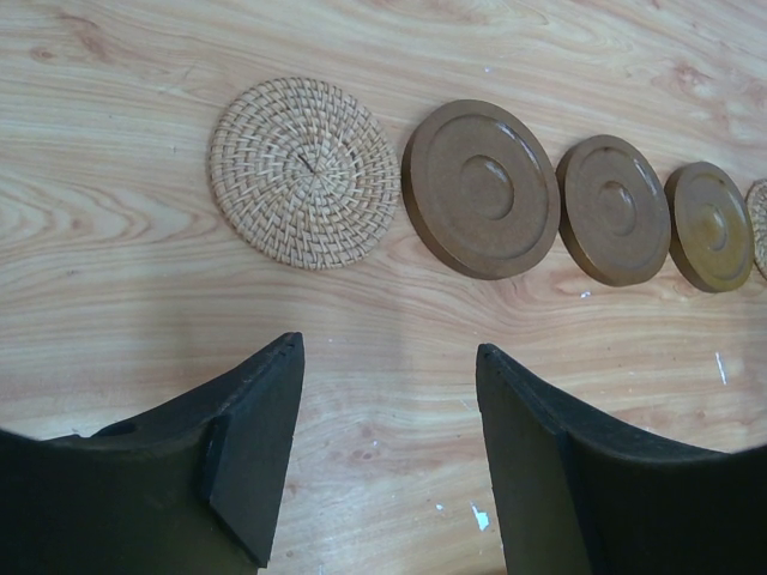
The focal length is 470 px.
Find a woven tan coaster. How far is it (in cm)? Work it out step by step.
Pixel: (305, 167)
Edge pixels: (222, 117), (388, 228)
Apparent span = sqrt((388 - 222)^2 + (228 - 117)^2) = 200 px
True span ≈ 9.6 cm
Depth = focal length * true span / apparent span = 470 * 9.6 / 200 = 22.6 cm
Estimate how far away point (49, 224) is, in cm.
18.7
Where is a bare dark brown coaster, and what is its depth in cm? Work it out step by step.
Pixel: (712, 242)
Edge pixels: (704, 161), (717, 291)
Apparent span = sqrt((717 - 704)^2 + (291 - 161)^2) = 131 px
True span ≈ 10.9 cm
Depth = focal length * true span / apparent span = 470 * 10.9 / 131 = 39.1 cm
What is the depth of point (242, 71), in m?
0.232
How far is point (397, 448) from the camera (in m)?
0.240
